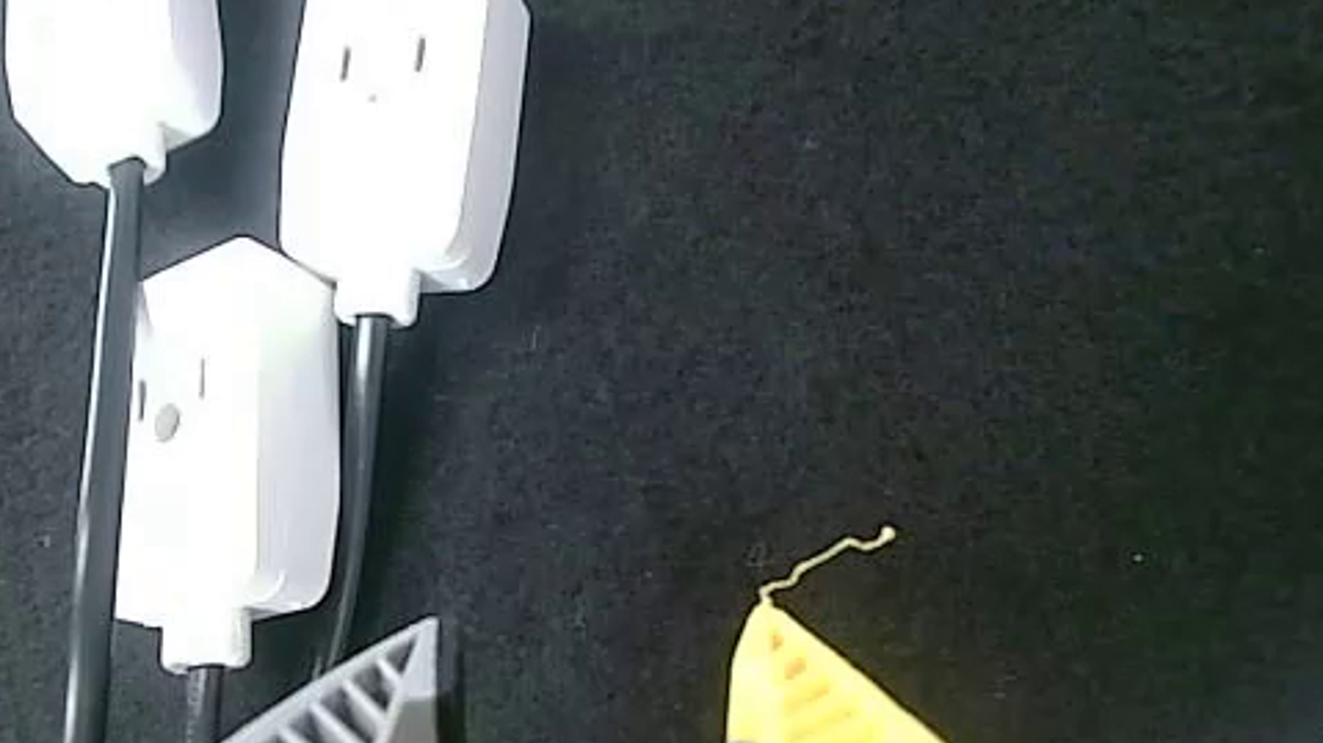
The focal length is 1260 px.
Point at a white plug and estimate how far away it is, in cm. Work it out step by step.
Pixel: (415, 29)
Opposite edges: (287, 114), (515, 139)
Apparent size = √((515 − 287)² + (139 − 114)²) = 229 px
True size ≈ 3.2 cm
Distance from the camera = focal length × true size / apparent size = 1260 × 3.2 / 229 = 17.6 cm
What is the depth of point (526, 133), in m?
0.187
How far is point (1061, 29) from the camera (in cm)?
16.7
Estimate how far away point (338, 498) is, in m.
0.169
